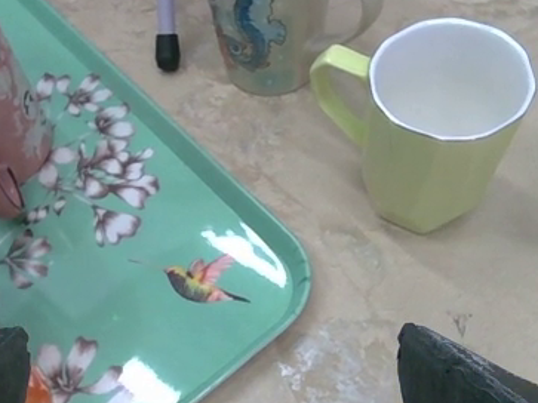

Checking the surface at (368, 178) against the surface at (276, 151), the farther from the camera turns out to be the surface at (276, 151).
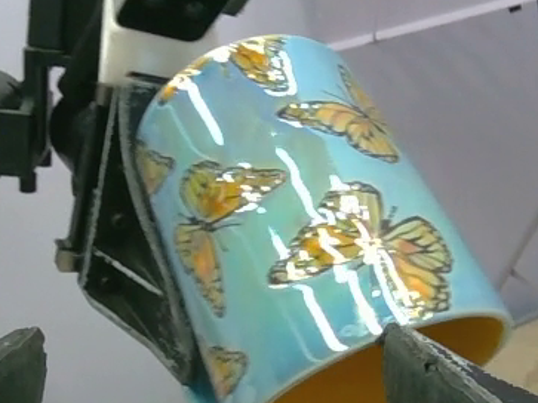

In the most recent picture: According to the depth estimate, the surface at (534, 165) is 86 centimeters from the camera.
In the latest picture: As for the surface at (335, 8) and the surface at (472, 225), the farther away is the surface at (472, 225).
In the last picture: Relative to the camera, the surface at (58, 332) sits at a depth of 73 centimeters.
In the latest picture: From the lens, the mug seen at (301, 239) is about 17 centimeters away.
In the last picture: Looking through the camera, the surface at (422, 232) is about 17 centimeters away.
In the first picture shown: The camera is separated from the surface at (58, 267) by 42 centimeters.
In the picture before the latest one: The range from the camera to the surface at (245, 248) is 42 centimeters.
